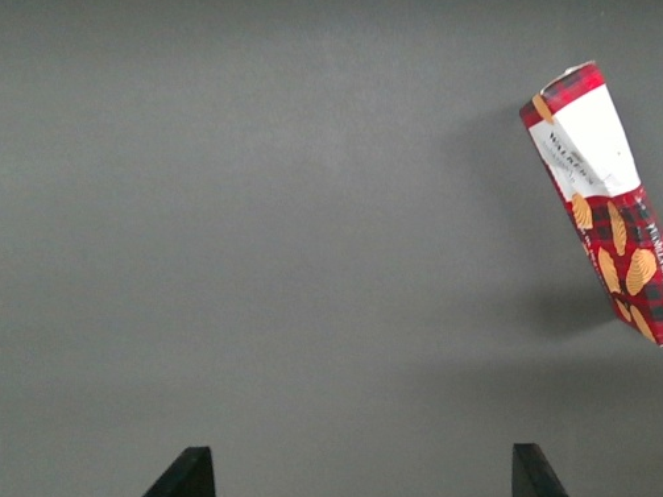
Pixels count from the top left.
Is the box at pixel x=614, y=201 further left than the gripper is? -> No
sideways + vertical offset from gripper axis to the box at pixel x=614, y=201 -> Move the gripper 17.1 centimetres to the right and 7.9 centimetres up.
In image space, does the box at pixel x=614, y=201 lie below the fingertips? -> No.
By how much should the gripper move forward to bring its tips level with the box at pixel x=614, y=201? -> Looks like 21.9 centimetres.
